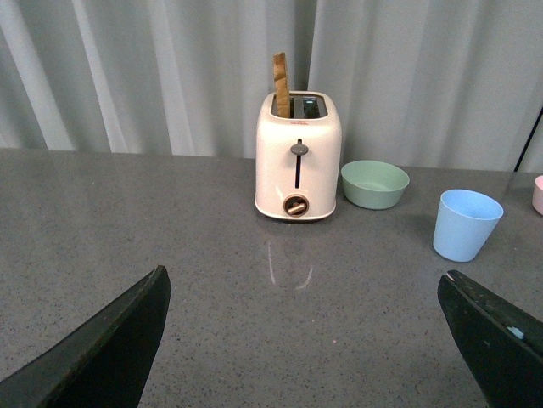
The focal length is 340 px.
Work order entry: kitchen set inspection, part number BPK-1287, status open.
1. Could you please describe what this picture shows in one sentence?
A cream toaster with a brown slice sticking out of it stands on a dark grey speckled surface beside a green bowl, a blue cup and a partly visible pink item, with a pale curtain behind and dark gripper fingers in the foreground.
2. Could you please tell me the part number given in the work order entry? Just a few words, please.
BPK-1287
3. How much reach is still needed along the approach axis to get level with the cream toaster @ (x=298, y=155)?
0.373 m
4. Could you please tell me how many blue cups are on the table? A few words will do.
One blue cup
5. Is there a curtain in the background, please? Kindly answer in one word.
Yes
